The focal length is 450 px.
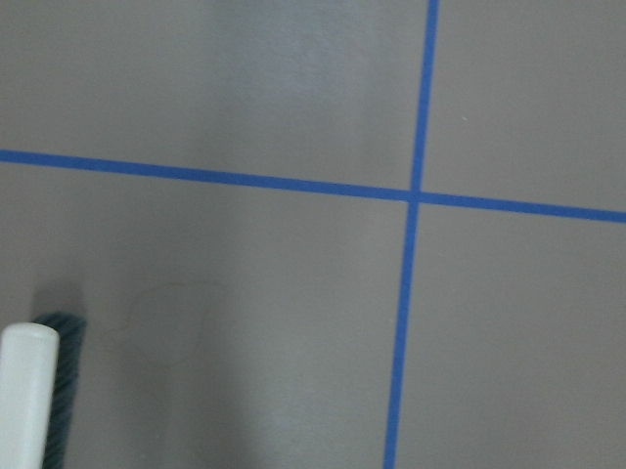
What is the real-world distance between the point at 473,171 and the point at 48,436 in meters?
0.41

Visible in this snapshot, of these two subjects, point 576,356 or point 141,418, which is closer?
point 141,418

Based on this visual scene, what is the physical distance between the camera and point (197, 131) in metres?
0.38

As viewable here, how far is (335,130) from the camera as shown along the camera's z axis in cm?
38.7

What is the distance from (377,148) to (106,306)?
261 millimetres

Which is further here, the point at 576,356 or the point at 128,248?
the point at 576,356

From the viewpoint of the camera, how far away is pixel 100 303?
36.9 cm

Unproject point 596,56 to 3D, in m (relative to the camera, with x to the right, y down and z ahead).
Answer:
(0.255, -0.160, 0.407)

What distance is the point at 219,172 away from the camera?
1.242ft

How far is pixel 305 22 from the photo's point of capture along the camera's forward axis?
1.272 ft

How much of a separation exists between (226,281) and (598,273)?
326mm

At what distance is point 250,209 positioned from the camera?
38.0cm

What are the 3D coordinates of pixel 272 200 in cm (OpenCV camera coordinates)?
(-3.5, -2.7, 38.1)

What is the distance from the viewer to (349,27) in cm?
39.0

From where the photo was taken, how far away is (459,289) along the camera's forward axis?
0.39 m

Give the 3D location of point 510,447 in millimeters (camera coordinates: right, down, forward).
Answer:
(169, 186, 390)

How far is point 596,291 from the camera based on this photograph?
0.40m

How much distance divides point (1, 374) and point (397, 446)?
306 millimetres

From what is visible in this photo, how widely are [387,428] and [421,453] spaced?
0.119ft

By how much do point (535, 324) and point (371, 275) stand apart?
0.15 meters

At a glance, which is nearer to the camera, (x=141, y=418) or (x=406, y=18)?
(x=141, y=418)
